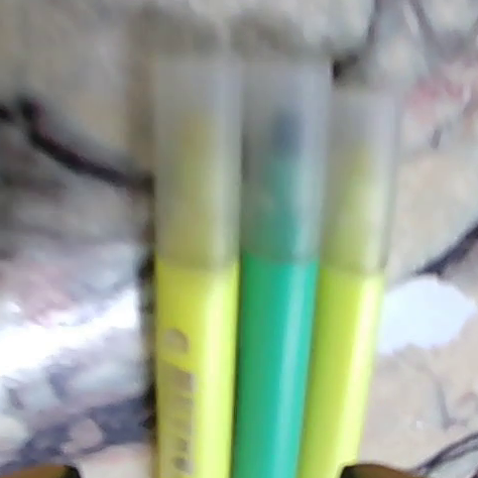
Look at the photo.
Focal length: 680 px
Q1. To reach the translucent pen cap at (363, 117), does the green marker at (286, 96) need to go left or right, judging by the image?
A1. right

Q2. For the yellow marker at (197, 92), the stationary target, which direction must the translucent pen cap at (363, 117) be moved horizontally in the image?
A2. left

